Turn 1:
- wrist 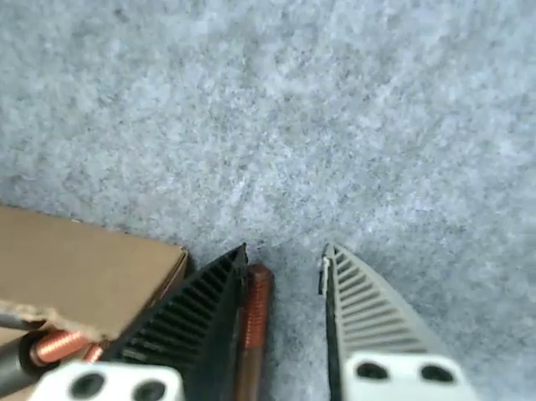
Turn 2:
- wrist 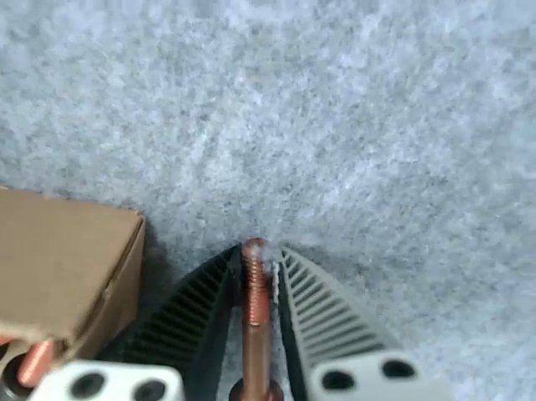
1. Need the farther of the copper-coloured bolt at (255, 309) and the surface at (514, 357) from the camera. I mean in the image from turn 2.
surface at (514, 357)
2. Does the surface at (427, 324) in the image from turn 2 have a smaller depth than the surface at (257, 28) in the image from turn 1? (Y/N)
N
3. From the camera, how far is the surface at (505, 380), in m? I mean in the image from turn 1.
0.130
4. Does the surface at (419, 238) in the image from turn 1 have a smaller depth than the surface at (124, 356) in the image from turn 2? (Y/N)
N
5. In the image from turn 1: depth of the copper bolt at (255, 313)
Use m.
0.130
